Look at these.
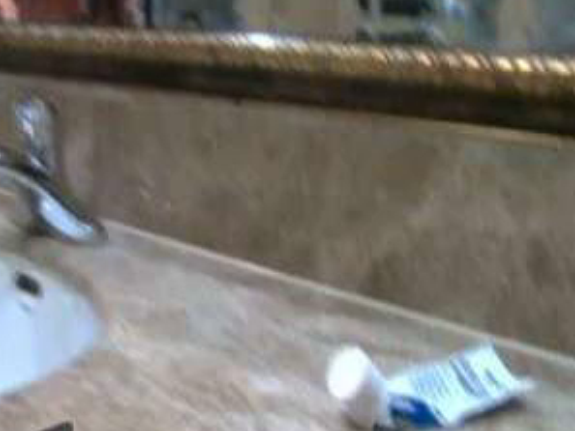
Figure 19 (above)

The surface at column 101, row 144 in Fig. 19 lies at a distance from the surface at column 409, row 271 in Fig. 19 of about 38.4 cm.
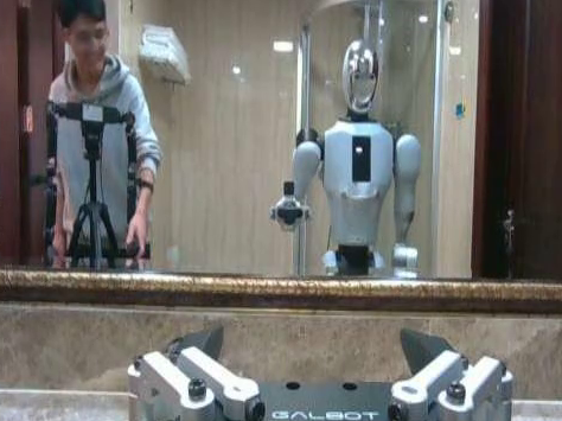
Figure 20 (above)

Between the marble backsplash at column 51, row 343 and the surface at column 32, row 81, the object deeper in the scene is the surface at column 32, row 81.
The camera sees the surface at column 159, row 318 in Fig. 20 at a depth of 50.2 cm.
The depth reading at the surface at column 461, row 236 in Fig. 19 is 56.5 cm.
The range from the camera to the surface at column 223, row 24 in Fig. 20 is 308.5 cm.
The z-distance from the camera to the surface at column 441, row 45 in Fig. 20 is 244.3 cm.
